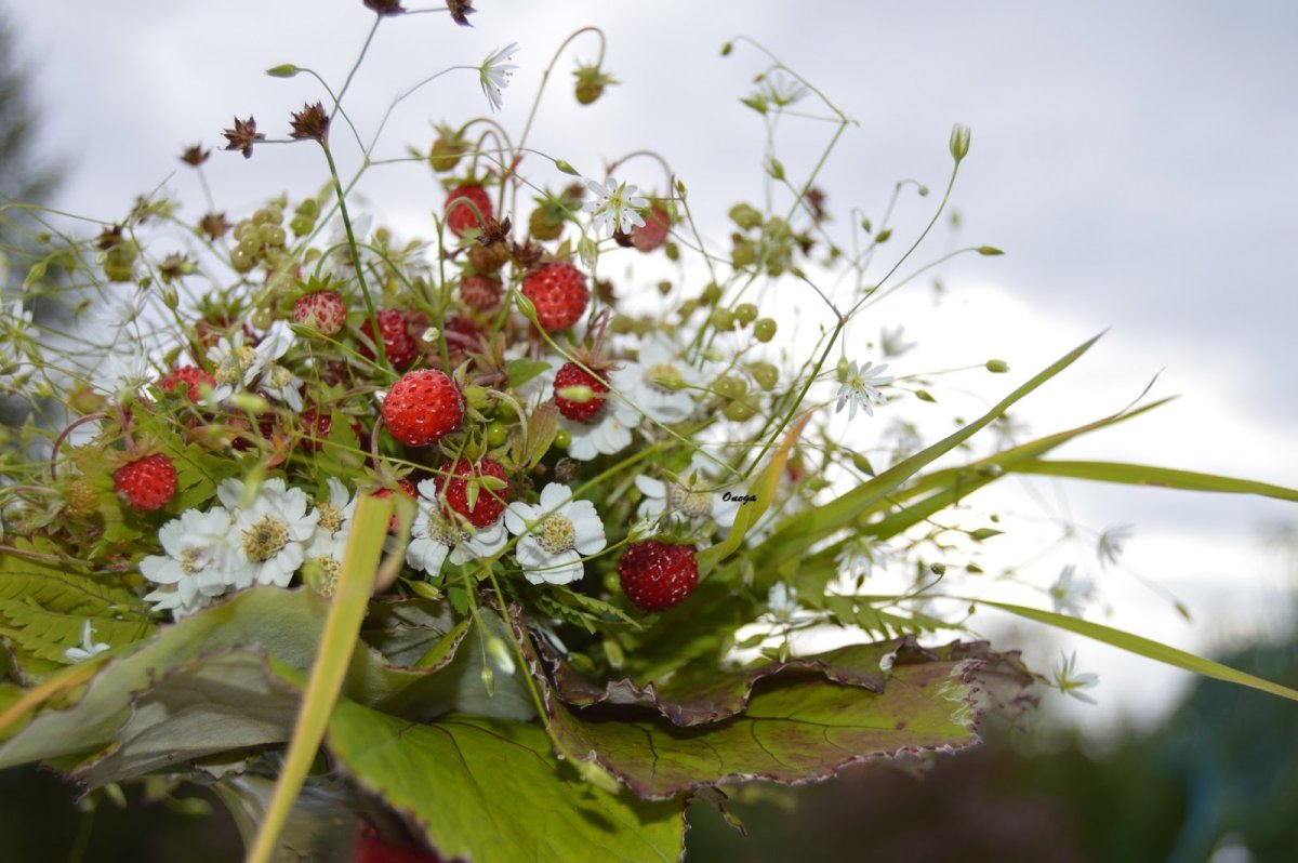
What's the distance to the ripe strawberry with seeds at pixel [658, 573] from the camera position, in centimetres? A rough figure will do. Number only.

23

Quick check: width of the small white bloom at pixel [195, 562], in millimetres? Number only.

18

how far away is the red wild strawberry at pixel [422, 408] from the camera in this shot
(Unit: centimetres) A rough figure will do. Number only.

22

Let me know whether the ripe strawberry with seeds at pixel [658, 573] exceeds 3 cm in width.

no

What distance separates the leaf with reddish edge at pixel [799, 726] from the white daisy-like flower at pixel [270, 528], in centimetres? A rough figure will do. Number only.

9

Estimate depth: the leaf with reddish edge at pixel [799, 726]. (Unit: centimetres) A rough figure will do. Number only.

23

